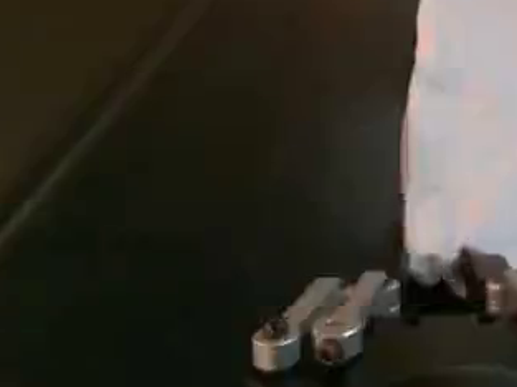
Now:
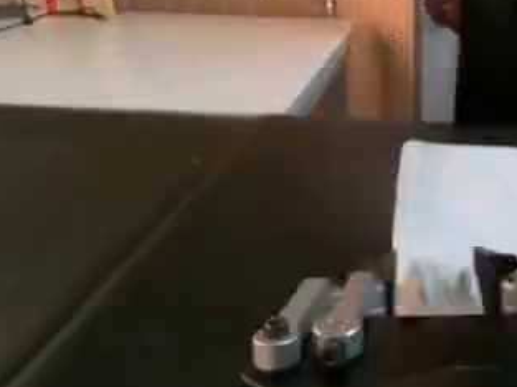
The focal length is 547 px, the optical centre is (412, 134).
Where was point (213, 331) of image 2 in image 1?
[291, 54]
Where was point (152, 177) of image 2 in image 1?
out of view
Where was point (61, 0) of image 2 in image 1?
out of view
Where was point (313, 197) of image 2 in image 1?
out of view
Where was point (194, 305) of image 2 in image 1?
[269, 35]
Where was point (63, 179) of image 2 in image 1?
out of view
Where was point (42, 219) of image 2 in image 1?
out of view
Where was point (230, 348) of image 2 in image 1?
[307, 65]
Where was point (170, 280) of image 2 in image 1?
[244, 16]
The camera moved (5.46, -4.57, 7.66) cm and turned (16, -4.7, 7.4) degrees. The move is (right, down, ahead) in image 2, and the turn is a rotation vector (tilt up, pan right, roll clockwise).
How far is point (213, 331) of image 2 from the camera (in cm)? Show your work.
Match in image 1: (291, 54)
Lens distortion: small
Corrected for the turn = (291, 54) rotated by (-16, 4.7, -7.4) degrees = (338, 221)
Disparity in x = 338 − 213 = 125 px
Pixels from centre = 338 − 412 = -74 px
Depth = (focal length × move right − pixels from centre × move ahead) ÷ disparity = (547 × 5.46 − (-74) × 7.66) ÷ 125 = (2986.62 − (-566.84)) ÷ 125 = 3553.46 ÷ 125 = 28.4 cm
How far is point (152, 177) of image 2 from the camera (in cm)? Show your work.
Match in image 1: out of view, so can't triangulate
Depth ≈ 44.1 cm
